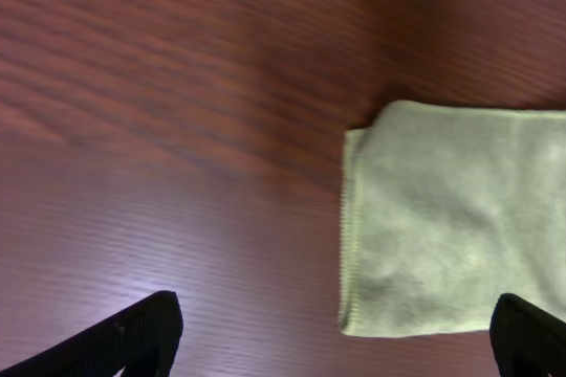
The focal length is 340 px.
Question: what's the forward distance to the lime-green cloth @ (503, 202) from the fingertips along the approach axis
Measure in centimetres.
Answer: Approx. 14.4cm.

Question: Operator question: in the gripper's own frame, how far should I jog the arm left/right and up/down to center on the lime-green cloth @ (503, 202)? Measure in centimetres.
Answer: It's 12.3cm to the right and 4.3cm down in the gripper's frame.

